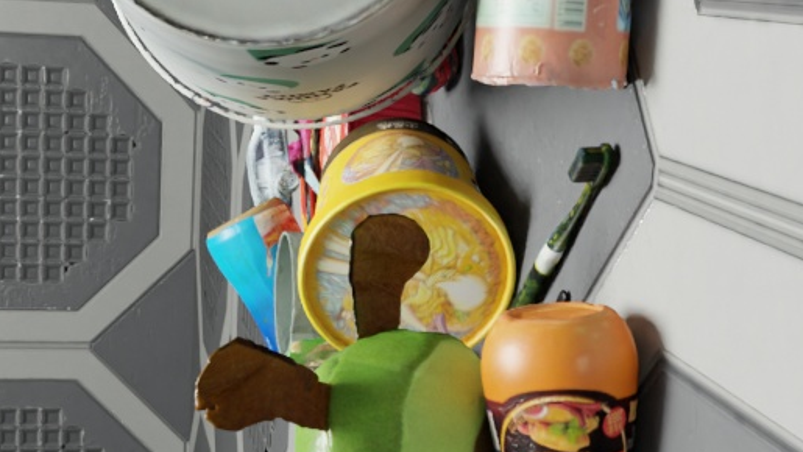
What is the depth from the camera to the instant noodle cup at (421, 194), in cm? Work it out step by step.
Edges: (408, 120), (408, 328)
Actual size across the view ~ 11.9 cm
Size in the image = 328 - 120 = 208 px
Focal length ~ 1430 px
Distance = focal length * actual size / size in the image = 1430 * 11.9 / 208 = 81.8 cm
